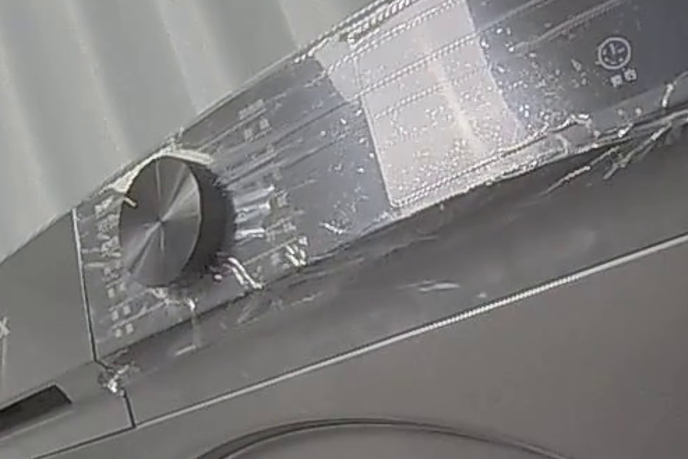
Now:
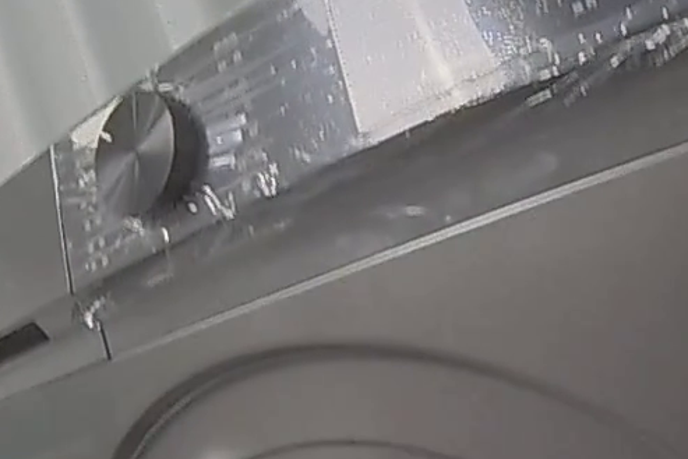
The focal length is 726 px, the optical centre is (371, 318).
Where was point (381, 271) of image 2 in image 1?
[413, 347]
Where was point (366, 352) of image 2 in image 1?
[397, 427]
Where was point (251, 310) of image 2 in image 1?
[279, 383]
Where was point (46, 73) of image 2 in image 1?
[66, 125]
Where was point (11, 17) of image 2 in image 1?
[30, 65]
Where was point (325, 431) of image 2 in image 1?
out of view
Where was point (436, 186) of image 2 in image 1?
[469, 261]
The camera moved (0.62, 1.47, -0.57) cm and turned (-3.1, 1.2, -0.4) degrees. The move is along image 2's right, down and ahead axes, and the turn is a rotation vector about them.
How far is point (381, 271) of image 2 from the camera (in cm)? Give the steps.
In image 1: (413, 347)
Lens distortion: small
With the camera's turn undone = (413, 347) rotated by (3.1, -1.2, 0.4) degrees = (398, 308)
Parallax in y = 308 − 271 = 37 px
Pixels from centre = 308 − 318 = -10 px
Depth = (focal length × move down − pixels from centre × move ahead) ÷ parallax = (726 × 1.47 − (-10) × (-0.57)) ÷ 37 = (1067.22 − 5.7) ÷ 37 = 1061.52 ÷ 37 = 28.7 cm
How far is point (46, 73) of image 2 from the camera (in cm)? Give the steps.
In image 1: (66, 125)
Lens distortion: too large to triangulate
Estimated depth ≈ 109.3 cm
